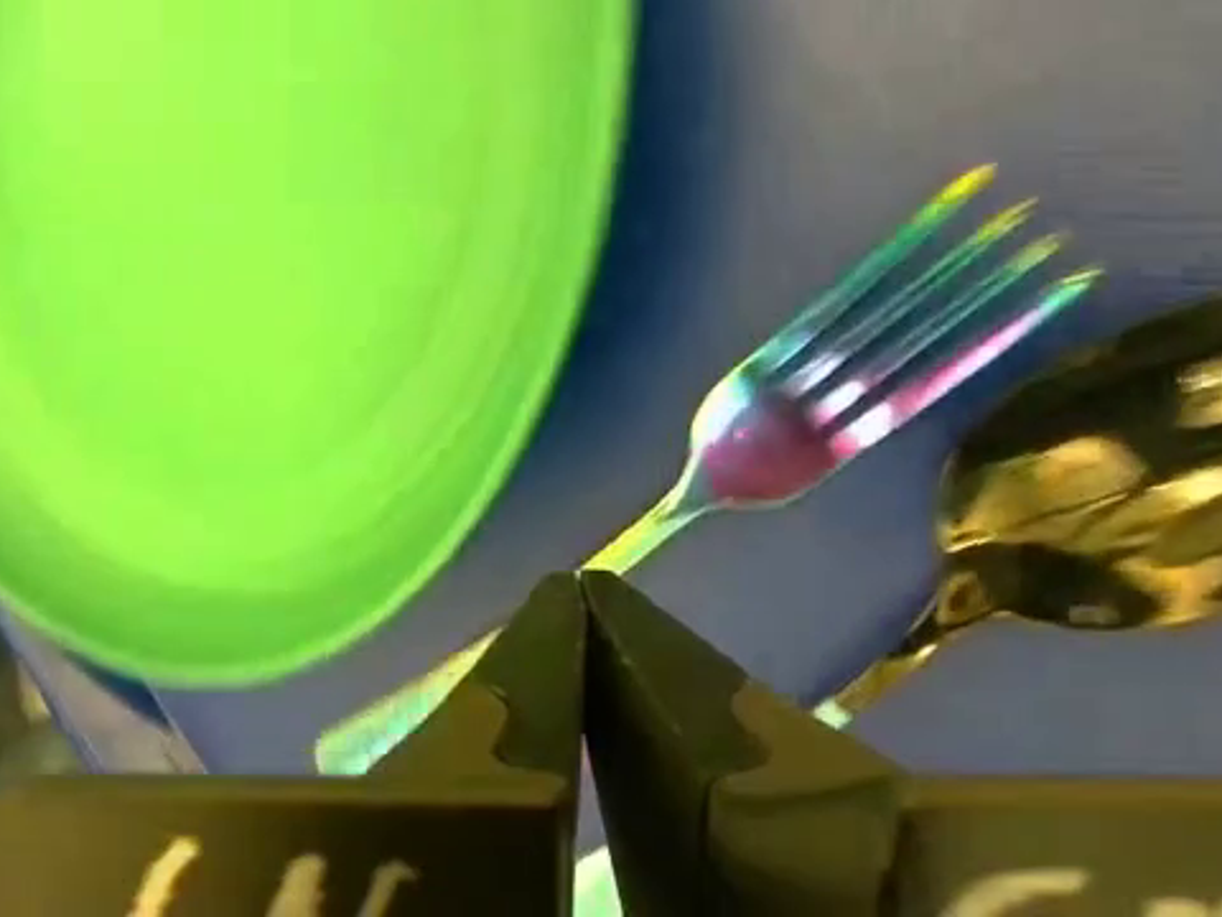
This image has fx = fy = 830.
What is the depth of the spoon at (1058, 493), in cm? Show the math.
Actual size ≈ 3.8 cm
Opposite edges: (1028, 384), (1095, 627)
Size in the image = sqrt((1095 - 1028)^2 + (627 - 384)^2) = 252 px
Distance from the camera = focal length * actual size / size in the image = 830 * 3.8 / 252 = 12.5 cm
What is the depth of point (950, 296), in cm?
12.8
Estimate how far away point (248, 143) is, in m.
0.18
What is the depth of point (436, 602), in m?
0.20
